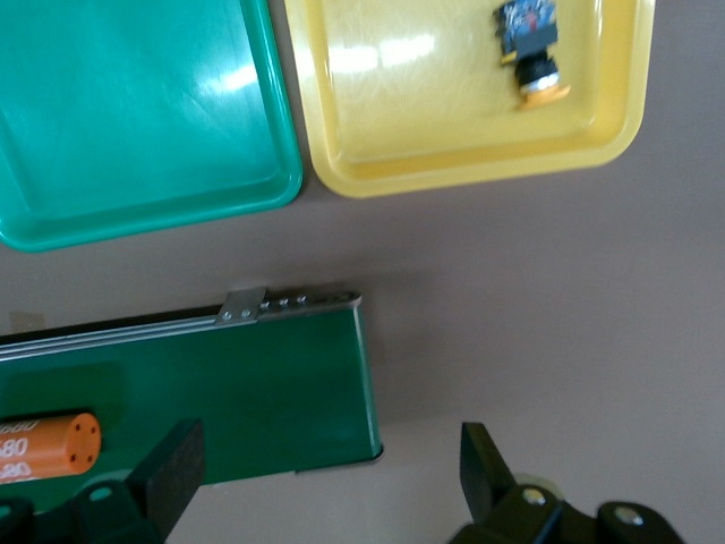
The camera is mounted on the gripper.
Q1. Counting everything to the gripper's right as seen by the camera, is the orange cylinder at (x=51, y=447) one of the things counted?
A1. no

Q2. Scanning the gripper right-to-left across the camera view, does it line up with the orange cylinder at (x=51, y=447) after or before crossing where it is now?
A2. after

